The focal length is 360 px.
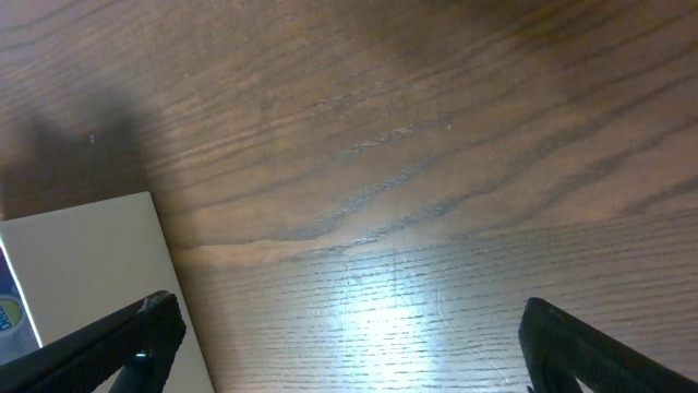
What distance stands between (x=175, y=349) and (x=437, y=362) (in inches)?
6.46

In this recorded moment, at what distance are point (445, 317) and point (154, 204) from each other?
217 millimetres

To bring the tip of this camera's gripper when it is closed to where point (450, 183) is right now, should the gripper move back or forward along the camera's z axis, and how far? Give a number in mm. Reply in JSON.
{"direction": "forward", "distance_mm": 96}

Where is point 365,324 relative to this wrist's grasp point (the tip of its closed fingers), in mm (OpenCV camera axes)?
(13, 47, 127)

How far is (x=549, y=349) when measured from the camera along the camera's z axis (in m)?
0.08

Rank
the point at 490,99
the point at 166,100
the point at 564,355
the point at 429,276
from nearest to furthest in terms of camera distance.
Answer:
1. the point at 564,355
2. the point at 490,99
3. the point at 429,276
4. the point at 166,100

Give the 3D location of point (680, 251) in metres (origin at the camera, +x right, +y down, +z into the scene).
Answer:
(0.156, 0.026, 0.163)

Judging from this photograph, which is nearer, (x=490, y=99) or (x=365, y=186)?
(x=490, y=99)

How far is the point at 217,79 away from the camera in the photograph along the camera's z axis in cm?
22.5

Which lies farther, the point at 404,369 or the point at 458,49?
the point at 404,369

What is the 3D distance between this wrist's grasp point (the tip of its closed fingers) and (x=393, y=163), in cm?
11.9

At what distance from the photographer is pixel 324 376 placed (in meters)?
0.24

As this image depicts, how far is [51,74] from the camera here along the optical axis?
271 millimetres

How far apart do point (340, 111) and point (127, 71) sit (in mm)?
163

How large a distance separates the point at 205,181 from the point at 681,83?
10.27 inches

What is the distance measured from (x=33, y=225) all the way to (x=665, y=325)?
327 millimetres

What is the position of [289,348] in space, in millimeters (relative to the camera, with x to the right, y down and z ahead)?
(-39, 106, 244)

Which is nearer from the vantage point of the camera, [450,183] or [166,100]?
[450,183]

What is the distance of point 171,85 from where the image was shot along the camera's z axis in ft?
0.78

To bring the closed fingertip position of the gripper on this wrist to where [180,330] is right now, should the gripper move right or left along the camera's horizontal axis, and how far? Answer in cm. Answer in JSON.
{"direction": "left", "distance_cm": 4.7}

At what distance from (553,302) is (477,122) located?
0.10 meters

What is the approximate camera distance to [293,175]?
0.22 m

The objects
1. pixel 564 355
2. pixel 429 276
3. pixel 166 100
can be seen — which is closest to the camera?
pixel 564 355

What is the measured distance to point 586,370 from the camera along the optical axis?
69 millimetres

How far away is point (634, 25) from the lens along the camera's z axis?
0.15 metres

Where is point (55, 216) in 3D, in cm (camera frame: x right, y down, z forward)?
(-16.4, 1.2, 19.8)

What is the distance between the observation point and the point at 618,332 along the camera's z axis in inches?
6.98
